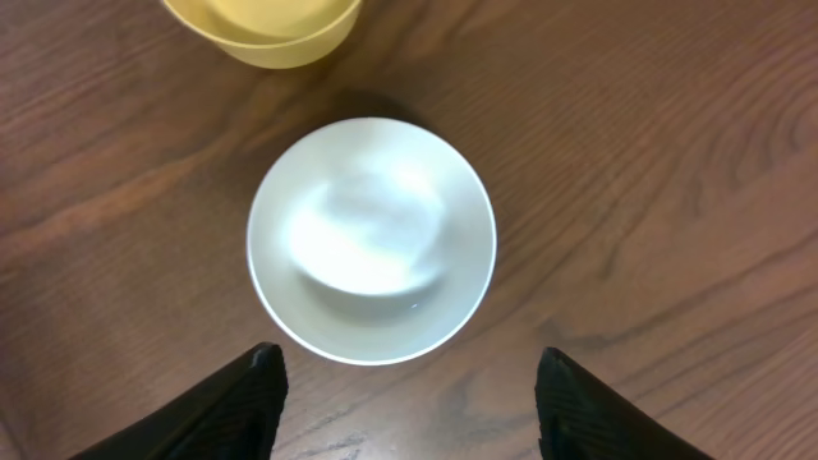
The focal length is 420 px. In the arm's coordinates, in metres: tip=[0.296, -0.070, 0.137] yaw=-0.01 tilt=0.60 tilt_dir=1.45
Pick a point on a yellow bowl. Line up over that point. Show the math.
Yellow bowl: at (265, 49)
Where the gripper would land: (387, 332)
Error right in the image ≈ -0.065 m
Error up in the image ≈ 0.141 m
Image right, in the arm's axes = (cos(yaw), sin(yaw)) = (cos(-0.01), sin(-0.01)) = (1.000, -0.010)
Image up, in the arm's axes = (-sin(yaw), cos(yaw)) = (0.010, 1.000)
Move = error right × image right + error up × image up = -0.065 × (1.000, -0.010) + 0.141 × (0.010, 1.000) = (-0.064, 0.142) m
Target = tip + move = (0.296, -0.070) + (-0.064, 0.142) = (0.232, 0.072) m
Length of the move = √((-0.064)² + 0.142²) = 0.156 m
Lined up before moving (within 0.02 m)? 0.156 ≥ 0.02, so no
